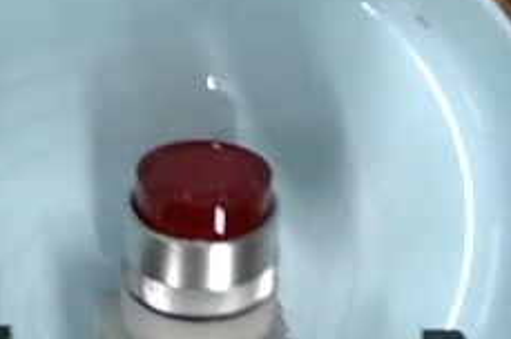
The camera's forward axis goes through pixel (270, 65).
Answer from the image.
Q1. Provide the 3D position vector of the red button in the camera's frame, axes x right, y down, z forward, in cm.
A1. [-1.2, 2.2, 14.9]

